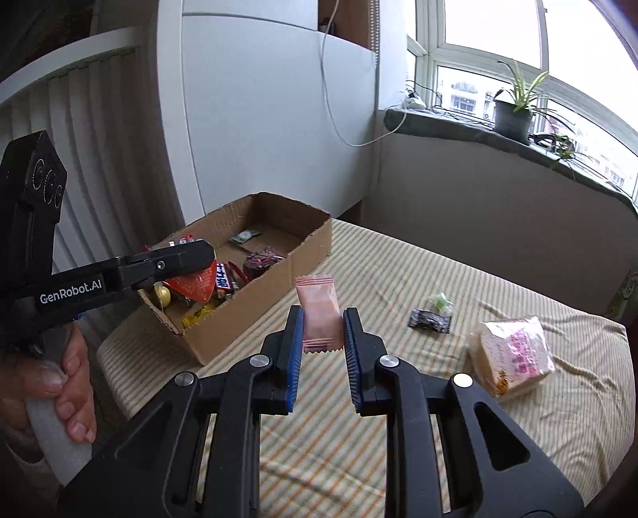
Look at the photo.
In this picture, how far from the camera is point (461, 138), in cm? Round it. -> That's 57 cm.
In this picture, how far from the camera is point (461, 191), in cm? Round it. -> That's 64 cm.
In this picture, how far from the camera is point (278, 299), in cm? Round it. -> That's 29 cm.
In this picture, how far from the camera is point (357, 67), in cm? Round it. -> That's 52 cm.
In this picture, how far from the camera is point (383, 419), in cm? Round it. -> That's 18 cm.
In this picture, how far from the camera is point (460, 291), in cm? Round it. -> That's 30 cm.
